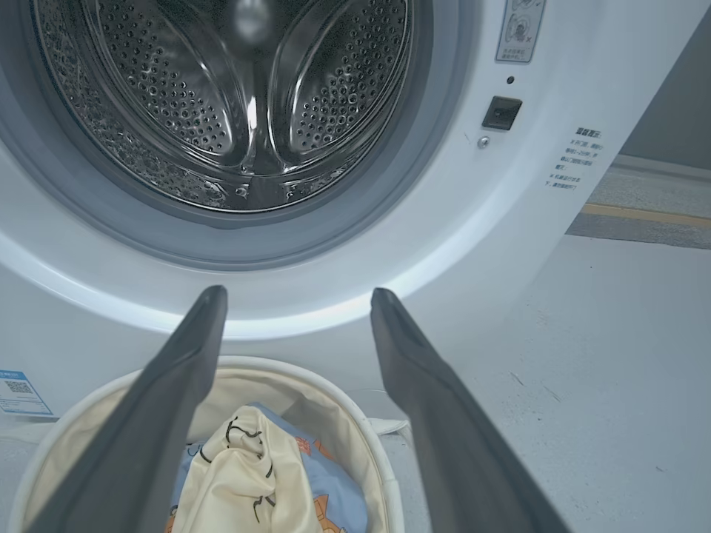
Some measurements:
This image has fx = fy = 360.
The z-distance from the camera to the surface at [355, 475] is 35.5 cm.
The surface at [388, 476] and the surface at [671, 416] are 73.1 cm apart.
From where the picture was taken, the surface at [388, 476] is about 32.3 cm away.
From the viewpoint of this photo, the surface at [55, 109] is 26.2 cm away.
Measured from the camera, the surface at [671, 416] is 75.0 cm away.
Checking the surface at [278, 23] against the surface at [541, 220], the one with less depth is the surface at [541, 220].
